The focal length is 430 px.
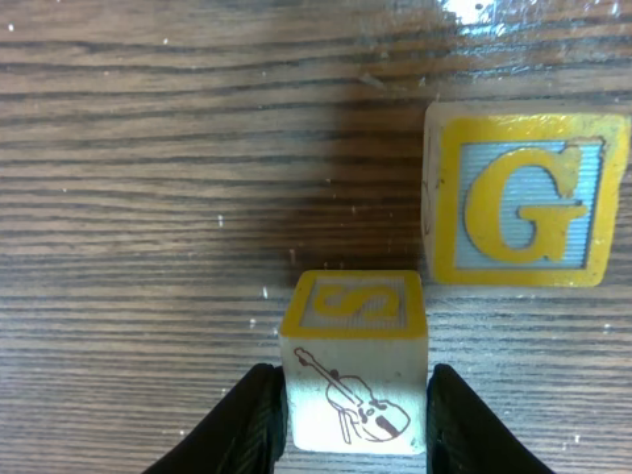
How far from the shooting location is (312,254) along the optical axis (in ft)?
0.36

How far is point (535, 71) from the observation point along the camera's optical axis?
0.09 meters

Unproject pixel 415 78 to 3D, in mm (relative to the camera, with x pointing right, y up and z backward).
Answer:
(22, 35, -93)

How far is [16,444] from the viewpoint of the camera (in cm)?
15.6

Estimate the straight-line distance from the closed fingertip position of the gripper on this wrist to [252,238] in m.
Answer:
0.04

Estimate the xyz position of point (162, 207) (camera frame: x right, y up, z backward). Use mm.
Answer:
(-40, 8, -114)

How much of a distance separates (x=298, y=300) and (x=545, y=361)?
2.74 inches

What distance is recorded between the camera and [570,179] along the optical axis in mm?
66

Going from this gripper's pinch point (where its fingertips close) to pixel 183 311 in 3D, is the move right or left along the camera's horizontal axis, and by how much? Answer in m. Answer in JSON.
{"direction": "left", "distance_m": 0.043}

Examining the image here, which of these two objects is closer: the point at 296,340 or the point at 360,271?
the point at 296,340

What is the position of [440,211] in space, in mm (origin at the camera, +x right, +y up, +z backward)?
(21, 4, -71)

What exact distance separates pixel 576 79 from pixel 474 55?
2.2 cm

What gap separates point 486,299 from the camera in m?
0.11

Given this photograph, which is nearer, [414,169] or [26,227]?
[414,169]

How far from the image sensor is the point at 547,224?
0.226 ft

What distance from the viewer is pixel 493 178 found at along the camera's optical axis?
0.07 meters

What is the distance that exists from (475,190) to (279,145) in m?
0.05

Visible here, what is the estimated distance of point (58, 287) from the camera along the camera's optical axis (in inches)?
5.07

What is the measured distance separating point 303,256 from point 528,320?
6.1cm

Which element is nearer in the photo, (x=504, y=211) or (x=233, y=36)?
(x=504, y=211)

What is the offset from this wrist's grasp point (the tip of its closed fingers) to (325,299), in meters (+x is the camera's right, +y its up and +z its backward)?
(-0.003, 0.020, -0.003)

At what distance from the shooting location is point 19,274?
130mm

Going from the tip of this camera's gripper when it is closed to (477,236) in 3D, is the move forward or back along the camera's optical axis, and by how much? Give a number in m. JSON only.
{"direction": "back", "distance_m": 0.023}

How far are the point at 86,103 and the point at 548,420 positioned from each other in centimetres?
14.9

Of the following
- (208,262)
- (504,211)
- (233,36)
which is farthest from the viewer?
(208,262)

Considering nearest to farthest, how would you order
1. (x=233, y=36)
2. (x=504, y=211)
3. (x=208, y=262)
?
(x=504, y=211) → (x=233, y=36) → (x=208, y=262)

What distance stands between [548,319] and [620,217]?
0.100ft
